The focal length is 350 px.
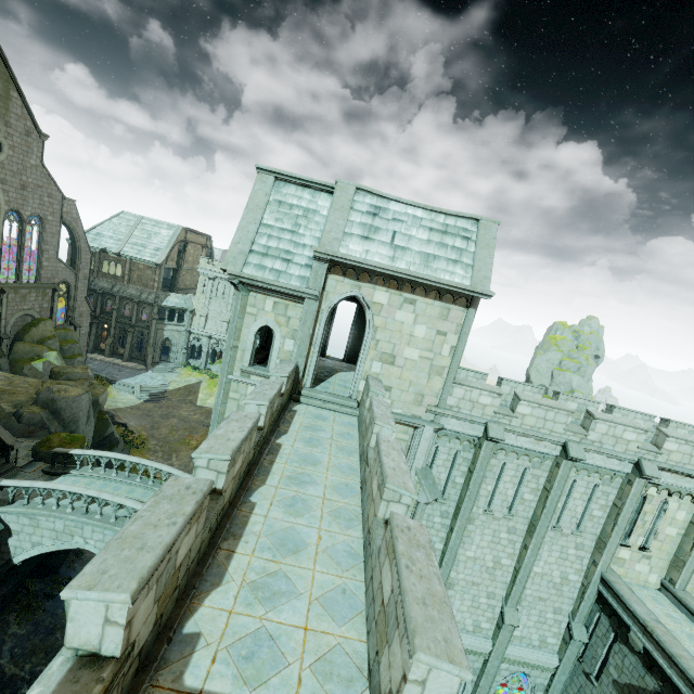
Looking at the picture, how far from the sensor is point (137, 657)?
3893mm

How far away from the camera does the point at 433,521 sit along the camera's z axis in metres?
15.5

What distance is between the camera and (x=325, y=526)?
7.28 meters

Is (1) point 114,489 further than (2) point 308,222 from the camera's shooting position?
Yes

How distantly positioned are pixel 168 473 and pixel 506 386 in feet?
61.1

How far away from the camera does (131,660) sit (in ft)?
12.3

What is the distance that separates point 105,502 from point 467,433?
16656mm

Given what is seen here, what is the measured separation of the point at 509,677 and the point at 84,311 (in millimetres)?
52155

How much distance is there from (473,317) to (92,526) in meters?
19.2

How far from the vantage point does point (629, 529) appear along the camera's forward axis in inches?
615

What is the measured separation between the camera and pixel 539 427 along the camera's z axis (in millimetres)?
14484

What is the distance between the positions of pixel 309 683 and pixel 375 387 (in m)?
8.82

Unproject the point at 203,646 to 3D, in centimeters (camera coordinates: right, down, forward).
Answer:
(-187, 391, 452)

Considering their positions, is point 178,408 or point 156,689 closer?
point 156,689

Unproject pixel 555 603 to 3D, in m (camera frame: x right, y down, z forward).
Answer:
(9.60, 11.79, 15.95)

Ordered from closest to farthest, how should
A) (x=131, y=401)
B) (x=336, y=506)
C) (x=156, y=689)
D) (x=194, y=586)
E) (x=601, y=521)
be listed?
(x=156, y=689) → (x=194, y=586) → (x=336, y=506) → (x=601, y=521) → (x=131, y=401)

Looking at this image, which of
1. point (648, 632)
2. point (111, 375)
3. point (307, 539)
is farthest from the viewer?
point (111, 375)

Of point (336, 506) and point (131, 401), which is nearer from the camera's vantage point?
point (336, 506)

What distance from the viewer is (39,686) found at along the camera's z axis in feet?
10.5

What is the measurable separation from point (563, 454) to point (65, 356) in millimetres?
45121

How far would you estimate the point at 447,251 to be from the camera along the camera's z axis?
13297mm

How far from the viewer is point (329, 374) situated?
17531 mm

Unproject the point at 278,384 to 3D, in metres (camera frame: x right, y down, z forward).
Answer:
(-2.05, 1.12, 10.35)
